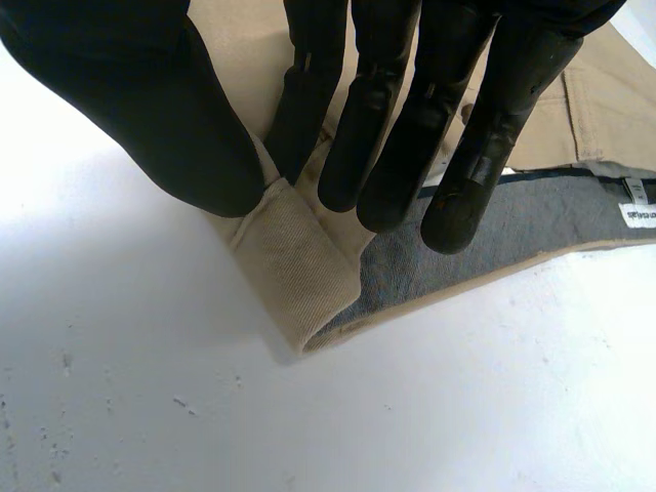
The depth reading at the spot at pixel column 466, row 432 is 144 millimeters.
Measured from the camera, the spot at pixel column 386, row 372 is 140 millimeters away.
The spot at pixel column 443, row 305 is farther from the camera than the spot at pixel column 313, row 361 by 33 millimeters.
